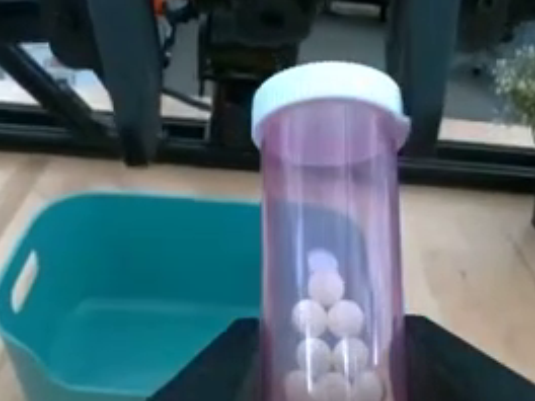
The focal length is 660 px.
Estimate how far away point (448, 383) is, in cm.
8.1
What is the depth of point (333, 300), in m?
0.099
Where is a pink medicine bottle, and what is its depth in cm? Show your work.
Location: (329, 124)
Opposite edges: (264, 265), (398, 265)
Span in the image = 398 - 264 = 134 px
True span ≈ 2.1 cm
Distance from the camera = focal length * true span / span in the image = 660 * 2.1 / 134 = 10.3 cm
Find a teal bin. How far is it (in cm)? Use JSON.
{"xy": [148, 274], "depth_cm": 43.4}
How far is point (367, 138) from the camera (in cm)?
10.4
